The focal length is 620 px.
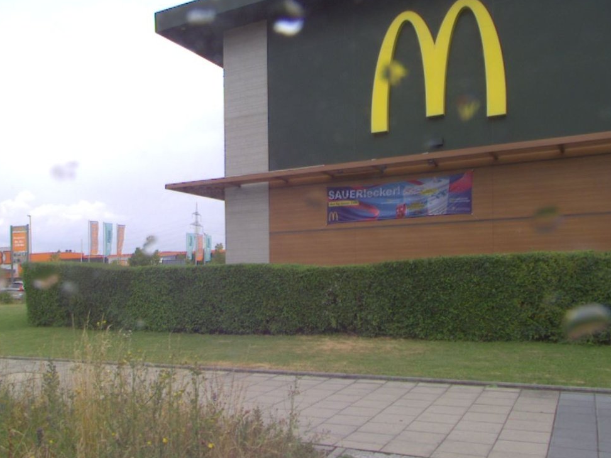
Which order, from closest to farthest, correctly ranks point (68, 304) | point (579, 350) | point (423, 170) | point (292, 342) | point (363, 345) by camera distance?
point (579, 350) → point (363, 345) → point (292, 342) → point (68, 304) → point (423, 170)

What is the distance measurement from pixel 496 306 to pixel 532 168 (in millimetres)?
6791

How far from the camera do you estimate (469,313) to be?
1063 cm

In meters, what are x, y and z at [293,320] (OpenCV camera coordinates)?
(-0.23, 1.71, 11.98)

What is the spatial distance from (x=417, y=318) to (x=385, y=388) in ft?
13.8

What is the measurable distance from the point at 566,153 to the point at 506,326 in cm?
709

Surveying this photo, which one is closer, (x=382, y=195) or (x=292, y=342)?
(x=292, y=342)

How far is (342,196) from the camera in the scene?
18.2 meters

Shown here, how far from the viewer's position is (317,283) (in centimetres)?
1177

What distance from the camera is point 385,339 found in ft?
36.8

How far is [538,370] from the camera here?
7888 mm

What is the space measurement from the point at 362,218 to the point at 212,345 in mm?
7947

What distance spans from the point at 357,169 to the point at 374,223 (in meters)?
1.54

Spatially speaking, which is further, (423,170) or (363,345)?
(423,170)

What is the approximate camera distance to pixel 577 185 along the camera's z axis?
15832mm

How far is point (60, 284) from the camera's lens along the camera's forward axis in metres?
15.0

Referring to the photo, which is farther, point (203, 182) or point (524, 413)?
point (203, 182)

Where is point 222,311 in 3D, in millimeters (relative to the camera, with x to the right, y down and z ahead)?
(-1741, 1652, 12727)

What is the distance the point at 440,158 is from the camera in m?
16.2

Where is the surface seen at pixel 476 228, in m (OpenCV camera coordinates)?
(4.28, 0.04, 16.65)

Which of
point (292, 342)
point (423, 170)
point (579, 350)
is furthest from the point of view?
point (423, 170)

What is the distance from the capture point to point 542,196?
53.0 feet

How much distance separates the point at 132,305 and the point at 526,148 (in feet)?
31.9
